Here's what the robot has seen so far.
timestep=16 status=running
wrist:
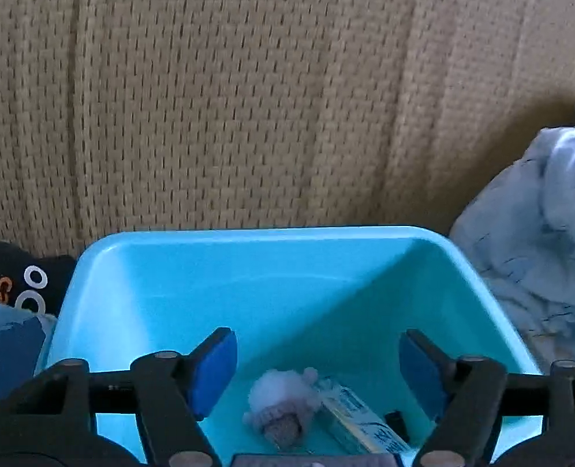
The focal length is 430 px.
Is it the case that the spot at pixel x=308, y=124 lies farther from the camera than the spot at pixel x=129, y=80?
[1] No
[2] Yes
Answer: 2
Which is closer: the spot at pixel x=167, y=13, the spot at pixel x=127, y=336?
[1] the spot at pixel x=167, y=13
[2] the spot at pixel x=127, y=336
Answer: 2
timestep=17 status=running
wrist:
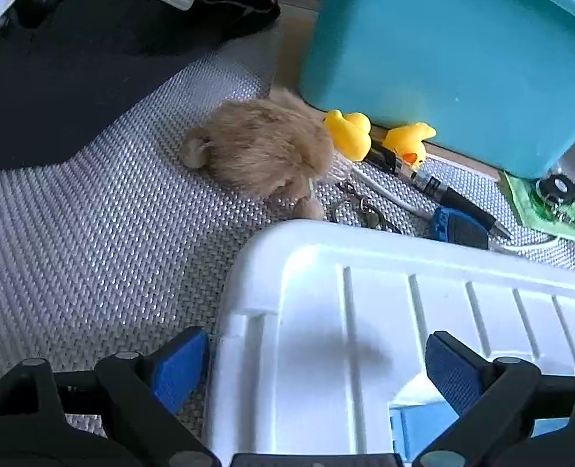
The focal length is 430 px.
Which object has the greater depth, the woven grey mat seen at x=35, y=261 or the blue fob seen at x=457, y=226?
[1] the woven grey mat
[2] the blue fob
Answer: 2
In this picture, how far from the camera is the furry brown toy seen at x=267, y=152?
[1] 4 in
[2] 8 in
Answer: 2
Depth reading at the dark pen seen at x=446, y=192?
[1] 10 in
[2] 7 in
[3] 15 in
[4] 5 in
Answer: 1
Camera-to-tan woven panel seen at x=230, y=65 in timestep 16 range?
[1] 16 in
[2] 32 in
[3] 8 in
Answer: 1
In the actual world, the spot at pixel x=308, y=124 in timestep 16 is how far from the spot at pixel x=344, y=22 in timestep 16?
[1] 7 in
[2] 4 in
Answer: 2
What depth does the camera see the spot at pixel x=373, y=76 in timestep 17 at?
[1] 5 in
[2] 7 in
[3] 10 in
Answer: 3
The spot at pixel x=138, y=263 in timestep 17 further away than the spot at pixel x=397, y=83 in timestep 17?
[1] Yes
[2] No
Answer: 2
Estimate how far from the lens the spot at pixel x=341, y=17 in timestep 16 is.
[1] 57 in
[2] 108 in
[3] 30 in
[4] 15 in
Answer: 4
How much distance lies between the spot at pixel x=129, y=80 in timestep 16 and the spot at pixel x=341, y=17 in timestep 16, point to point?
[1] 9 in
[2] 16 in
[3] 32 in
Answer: 1
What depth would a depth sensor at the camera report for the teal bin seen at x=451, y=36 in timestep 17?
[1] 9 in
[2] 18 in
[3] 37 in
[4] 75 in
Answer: 1
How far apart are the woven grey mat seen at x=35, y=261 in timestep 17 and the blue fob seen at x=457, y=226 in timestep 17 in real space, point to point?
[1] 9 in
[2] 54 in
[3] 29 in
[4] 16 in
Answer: 1
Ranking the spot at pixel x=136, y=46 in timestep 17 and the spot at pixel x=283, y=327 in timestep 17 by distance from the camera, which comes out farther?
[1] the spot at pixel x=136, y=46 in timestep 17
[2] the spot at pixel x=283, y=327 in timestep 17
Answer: 1
